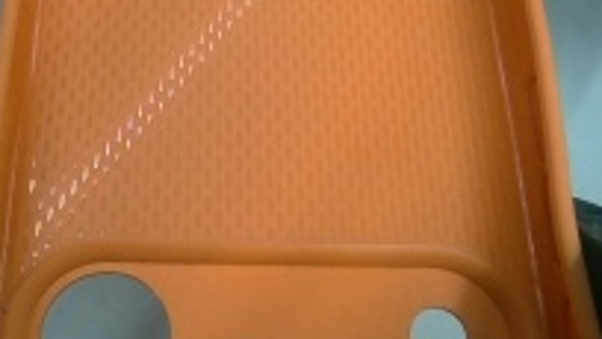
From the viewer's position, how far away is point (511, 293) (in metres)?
0.090

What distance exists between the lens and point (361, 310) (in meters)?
0.086

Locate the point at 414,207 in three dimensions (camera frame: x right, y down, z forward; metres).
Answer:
(0.015, 0.005, 0.092)

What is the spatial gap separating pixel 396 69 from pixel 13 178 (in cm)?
5.8

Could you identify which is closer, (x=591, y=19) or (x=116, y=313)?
(x=116, y=313)

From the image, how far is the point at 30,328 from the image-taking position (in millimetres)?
77

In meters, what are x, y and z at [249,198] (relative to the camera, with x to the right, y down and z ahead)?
(-0.007, 0.004, 0.089)

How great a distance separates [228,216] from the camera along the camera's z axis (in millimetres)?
87

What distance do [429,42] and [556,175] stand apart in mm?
27

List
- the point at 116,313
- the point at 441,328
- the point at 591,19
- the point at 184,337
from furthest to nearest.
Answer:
1. the point at 591,19
2. the point at 441,328
3. the point at 116,313
4. the point at 184,337

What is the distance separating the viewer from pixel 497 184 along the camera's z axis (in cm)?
9.6

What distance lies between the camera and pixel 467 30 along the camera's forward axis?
105 millimetres

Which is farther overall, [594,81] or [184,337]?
[594,81]

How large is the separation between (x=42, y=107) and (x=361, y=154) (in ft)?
0.151

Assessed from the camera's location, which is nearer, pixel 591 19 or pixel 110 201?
pixel 110 201

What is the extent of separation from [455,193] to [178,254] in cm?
4.0

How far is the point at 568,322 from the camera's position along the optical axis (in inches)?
3.34

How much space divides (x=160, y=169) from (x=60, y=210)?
0.049 feet

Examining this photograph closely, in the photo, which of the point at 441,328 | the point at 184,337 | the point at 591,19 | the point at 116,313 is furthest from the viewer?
the point at 591,19

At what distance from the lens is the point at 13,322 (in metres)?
0.077

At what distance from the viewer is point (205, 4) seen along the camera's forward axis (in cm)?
9.8

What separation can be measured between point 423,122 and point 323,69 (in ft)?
0.054

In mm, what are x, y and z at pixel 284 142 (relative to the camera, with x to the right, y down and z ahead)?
(-3, -4, 93)
